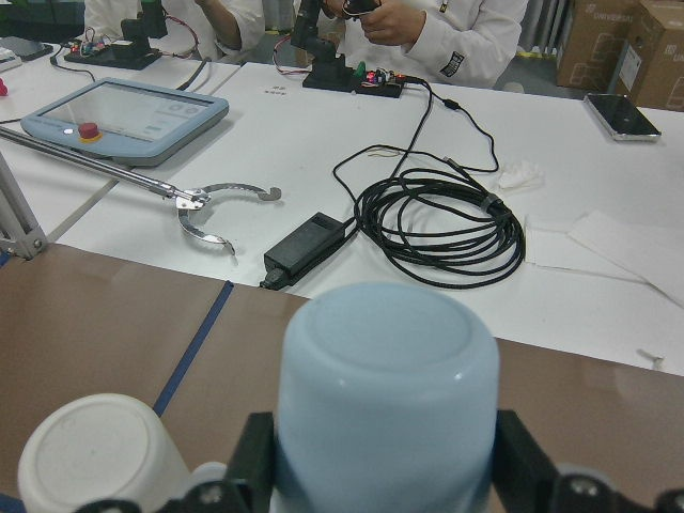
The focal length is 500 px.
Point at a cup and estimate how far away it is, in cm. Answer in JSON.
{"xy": [386, 419], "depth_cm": 11.0}
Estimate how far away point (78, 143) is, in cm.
76.9
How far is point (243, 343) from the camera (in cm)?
44.1
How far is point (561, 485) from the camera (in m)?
0.109
